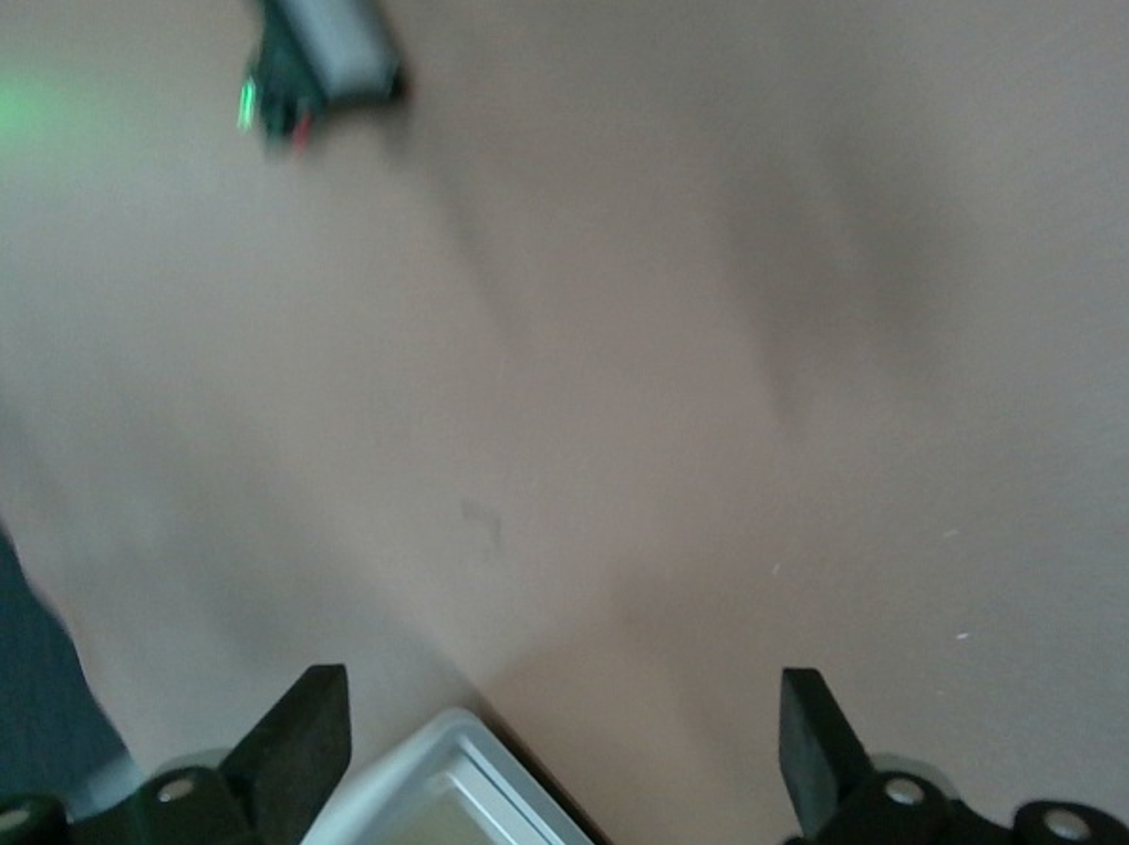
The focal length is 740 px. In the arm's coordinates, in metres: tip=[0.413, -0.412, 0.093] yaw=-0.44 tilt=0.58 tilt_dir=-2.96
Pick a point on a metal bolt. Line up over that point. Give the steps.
Metal bolt: pixel (1061, 821)
Where the gripper would land: (719, 509)
Error right in the picture ≈ 0.090 m
Error up in the picture ≈ 0.035 m, after correcting for the viewing angle (in raw pixels, the point is below the landing spot)
Picture right, in the arm's axes = (cos(yaw), sin(yaw)) = (cos(-0.44), sin(-0.44)) = (0.905, -0.426)
Picture up, in the arm's axes = (-sin(yaw), cos(yaw)) = (0.426, 0.905)
Move = error right × picture right + error up × picture up = 0.090 × (0.905, -0.426) + 0.035 × (0.426, 0.905) = (0.096, -0.007) m
Goal = tip + move = (0.413, -0.412) + (0.096, -0.007) = (0.509, -0.419) m
Length of the move = √(0.096² + (-0.007)²) = 0.096 m
Lined up already (within 0.02 m)? 0.096 ≥ 0.02, so no
